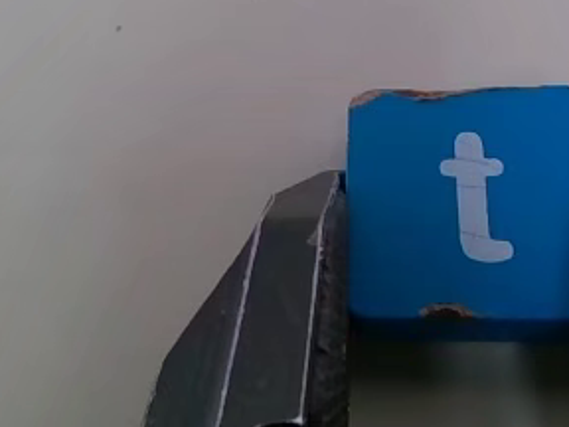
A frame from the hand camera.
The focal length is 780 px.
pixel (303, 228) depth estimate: 8 cm.
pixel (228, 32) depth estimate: 11 cm.
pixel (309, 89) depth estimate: 11 cm.
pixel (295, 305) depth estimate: 7 cm.
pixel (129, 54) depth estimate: 11 cm.
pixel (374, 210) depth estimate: 10 cm.
